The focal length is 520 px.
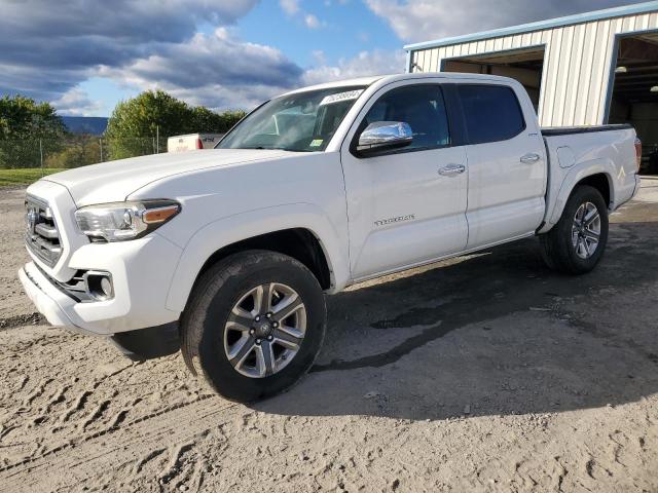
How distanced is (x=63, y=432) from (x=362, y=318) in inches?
93.5

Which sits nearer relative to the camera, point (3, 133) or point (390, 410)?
point (390, 410)

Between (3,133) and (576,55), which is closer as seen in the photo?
(576,55)

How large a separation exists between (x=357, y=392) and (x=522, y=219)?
2407mm

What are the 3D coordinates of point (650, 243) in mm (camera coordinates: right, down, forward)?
(4357, -35, 7016)

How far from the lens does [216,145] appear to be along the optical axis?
14.5 ft

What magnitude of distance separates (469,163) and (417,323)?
4.43ft

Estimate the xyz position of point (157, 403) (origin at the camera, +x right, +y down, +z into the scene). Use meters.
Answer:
(-1.03, 0.94, 3.10)

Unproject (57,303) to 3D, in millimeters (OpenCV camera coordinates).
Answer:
(-1414, 297, 2689)

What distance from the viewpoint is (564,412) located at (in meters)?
2.92

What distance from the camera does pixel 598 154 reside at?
5316 mm

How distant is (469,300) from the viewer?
4820 millimetres

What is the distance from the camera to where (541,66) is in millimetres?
19750

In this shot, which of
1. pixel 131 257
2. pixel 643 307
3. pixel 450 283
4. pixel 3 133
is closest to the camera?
pixel 131 257

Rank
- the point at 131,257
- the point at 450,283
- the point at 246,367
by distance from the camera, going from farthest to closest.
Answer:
the point at 450,283
the point at 246,367
the point at 131,257

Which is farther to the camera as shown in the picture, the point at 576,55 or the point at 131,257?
the point at 576,55

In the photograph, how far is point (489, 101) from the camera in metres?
4.54

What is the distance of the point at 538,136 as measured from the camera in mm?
4762

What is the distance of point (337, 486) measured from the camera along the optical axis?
2377mm

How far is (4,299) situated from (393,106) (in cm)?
399

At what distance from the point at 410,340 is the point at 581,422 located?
136 cm

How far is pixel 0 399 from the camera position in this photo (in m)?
3.13

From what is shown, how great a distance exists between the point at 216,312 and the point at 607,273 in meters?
4.54
